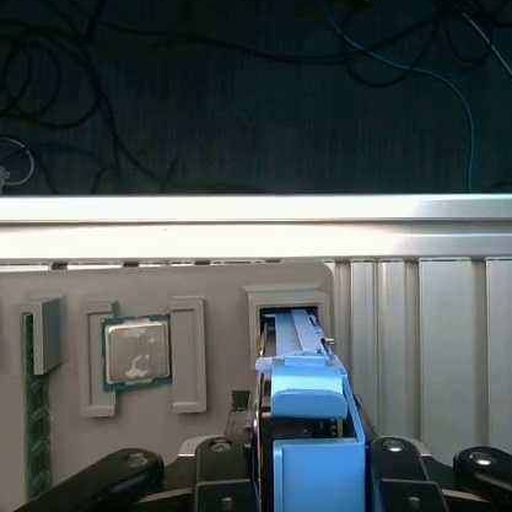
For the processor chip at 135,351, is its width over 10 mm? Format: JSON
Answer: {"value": true}
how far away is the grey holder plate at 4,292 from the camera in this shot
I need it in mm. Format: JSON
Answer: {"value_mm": 260}
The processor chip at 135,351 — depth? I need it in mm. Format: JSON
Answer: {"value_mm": 254}
